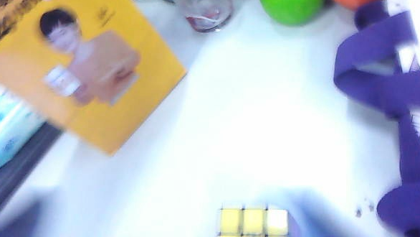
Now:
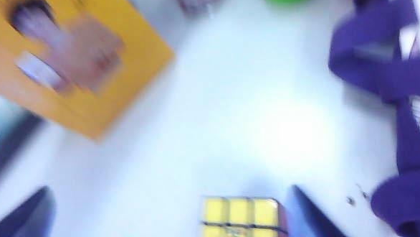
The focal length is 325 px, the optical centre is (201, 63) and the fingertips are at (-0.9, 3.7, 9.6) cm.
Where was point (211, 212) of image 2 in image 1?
[225, 223]
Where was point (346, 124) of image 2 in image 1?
[351, 136]
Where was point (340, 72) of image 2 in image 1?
[344, 86]
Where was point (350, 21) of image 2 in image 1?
[353, 38]
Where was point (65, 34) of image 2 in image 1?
[87, 46]
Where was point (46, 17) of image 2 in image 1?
[71, 29]
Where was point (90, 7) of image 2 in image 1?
[112, 21]
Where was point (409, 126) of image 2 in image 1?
[411, 139]
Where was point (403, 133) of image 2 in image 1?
[405, 145]
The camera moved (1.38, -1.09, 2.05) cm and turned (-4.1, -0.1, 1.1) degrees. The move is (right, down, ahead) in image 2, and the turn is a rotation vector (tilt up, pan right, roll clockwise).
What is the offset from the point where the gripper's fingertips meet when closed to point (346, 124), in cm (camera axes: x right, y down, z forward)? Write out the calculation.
Match in image 1: (351, 136)
Lens distortion: small
With the camera's turn undone = (351, 136) rotated by (4.1, 0.1, -1.1) degrees = (351, 109)
Disparity in y = 109 - 124 = -15 px
Pixels from centre = 109 - 63 = 46 px
Depth = (focal length * move down - pixels from centre * move ahead) / disparity = (325 * (-1.09) - 46 * 2.05) / (-15) = (-354.25 - 94.3) / (-15) = -448.55 / (-15) = 29.9 cm
Right of the camera = (x - centre x) * depth / focal length = (346 - 201) * 29.9 / 325 = 13.3 cm
Down from the camera = (y - centre y) * depth / focal length = (124 - 63) * 29.9 / 325 = 5.6 cm
From the fingertips = (right, down, depth) - fingertips = (13.3, 5.6, 29.9) - (-0.9, 3.7, 9.6) = (14.2, 1.9, 20.3) cm
Between the fingers? no
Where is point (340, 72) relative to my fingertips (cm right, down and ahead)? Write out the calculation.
Match in image 1: (344, 86)
Lens distortion: small
With the camera's turn undone = (344, 86) rotated by (4.1, 0.1, -1.1) degrees = (345, 60)
Disparity in y = 60 - 72 = -12 px
Pixels from centre = 60 - 63 = -3 px
Depth = (focal length * move down - pixels from centre * move ahead) / disparity = (325 * (-1.09) - (-3) * 2.05) / (-12) = (-354.25 - (-6.15)) / (-12) = -348.1 / (-12) = 29.0 cm
Right of the camera = (x - centre x) * depth / focal length = (340 - 201) * 29.0 / 325 = 12.4 cm
Down from the camera = (y - centre y) * depth / focal length = (72 - 63) * 29.0 / 325 = 0.8 cm
From the fingertips = (right, down, depth) - fingertips = (12.4, 0.8, 29.0) - (-0.9, 3.7, 9.6) = (13.3, -2.9, 19.4) cm
Between the fingers? no
